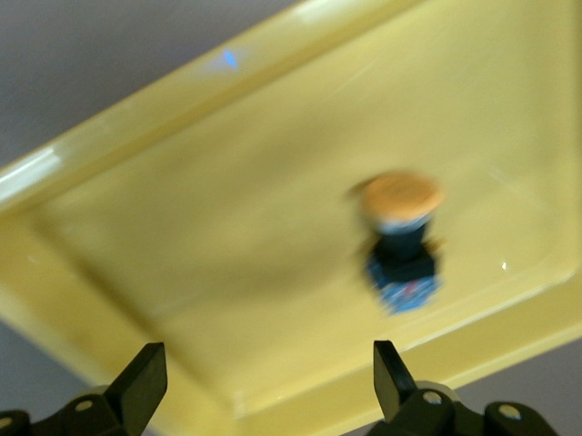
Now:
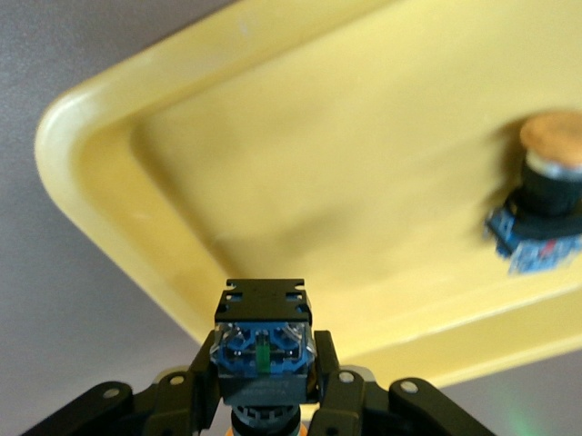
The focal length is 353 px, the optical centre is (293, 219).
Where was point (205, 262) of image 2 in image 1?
[113, 322]
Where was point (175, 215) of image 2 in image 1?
[81, 282]
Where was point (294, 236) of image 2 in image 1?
[192, 293]
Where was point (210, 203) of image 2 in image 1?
[111, 270]
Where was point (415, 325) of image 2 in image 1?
[331, 368]
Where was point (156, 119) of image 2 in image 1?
[51, 204]
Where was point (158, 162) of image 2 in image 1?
[59, 238]
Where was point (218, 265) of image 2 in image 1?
[129, 324]
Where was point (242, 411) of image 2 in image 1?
out of view
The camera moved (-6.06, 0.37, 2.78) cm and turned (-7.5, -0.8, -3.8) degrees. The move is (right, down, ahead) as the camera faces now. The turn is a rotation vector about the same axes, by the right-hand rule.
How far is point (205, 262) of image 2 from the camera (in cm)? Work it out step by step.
Match in image 1: (113, 322)
Lens distortion: small
Corrected for the turn = (113, 322) rotated by (7.5, 0.8, 3.8) degrees = (119, 261)
Disparity in x = 119 - 205 = -86 px
Pixels from centre = 119 - 293 = -174 px
Depth = (focal length * move right - pixels from centre * move ahead) / disparity = (353 * (-6.06) - (-174) * 2.78) / (-86) = (-2139.18 - (-483.72)) / (-86) = -1655.46 / (-86) = 19.2 cm
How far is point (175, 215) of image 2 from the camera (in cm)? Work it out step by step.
Match in image 1: (81, 282)
Lens distortion: small
Corrected for the turn = (81, 282) rotated by (7.5, 0.8, 3.8) degrees = (88, 221)
Disparity in x = 88 - 175 = -87 px
Pixels from centre = 88 - 293 = -205 px
Depth = (focal length * move right - pixels from centre * move ahead) / disparity = (353 * (-6.06) - (-205) * 2.78) / (-87) = (-2139.18 - (-569.9)) / (-87) = -1569.28 / (-87) = 18.0 cm
